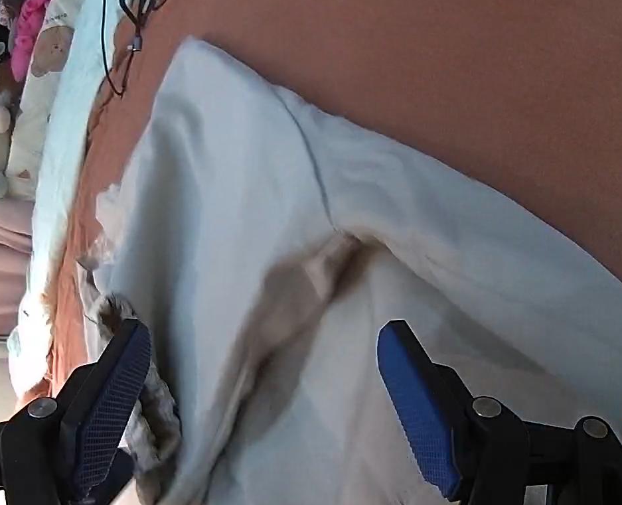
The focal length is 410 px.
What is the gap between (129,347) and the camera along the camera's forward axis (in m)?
0.10

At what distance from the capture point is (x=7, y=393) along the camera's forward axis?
122.5 centimetres

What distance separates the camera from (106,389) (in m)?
0.08

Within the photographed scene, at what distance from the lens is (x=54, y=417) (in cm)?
6.5

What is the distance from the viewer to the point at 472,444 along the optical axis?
70mm

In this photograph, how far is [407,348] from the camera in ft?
0.32

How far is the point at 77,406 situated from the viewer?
0.07 m

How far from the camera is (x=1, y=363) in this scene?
131.9 centimetres

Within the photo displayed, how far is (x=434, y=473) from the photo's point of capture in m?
0.07
